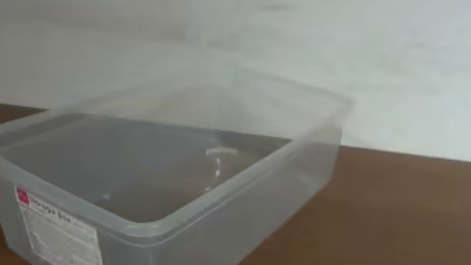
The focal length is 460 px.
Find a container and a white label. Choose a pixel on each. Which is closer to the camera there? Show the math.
Container: at (149, 178), depth: about 49.3 cm
White label: at (60, 234), depth: about 29.3 cm
Comparison: 29.3 < 49.3
Closer to the camera: white label
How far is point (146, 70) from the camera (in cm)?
60.5
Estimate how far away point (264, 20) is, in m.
0.56
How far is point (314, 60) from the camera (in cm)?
58.5
